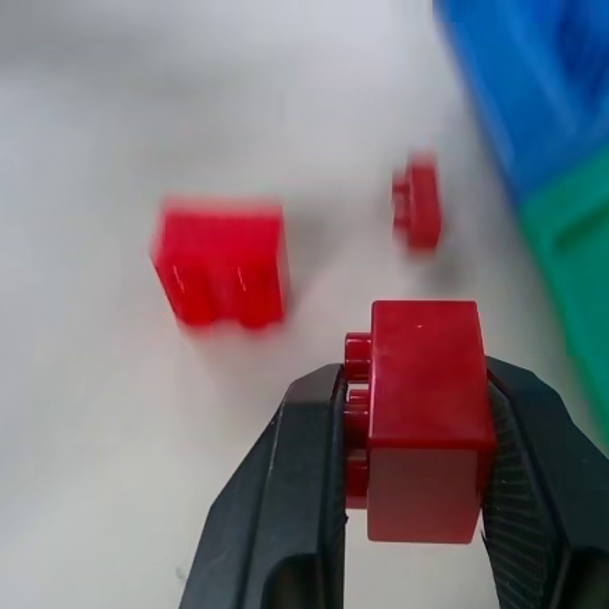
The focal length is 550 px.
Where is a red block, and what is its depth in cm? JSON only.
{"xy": [423, 417], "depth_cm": 7.8}
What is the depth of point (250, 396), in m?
0.162
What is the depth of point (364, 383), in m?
0.094
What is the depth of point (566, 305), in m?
0.143
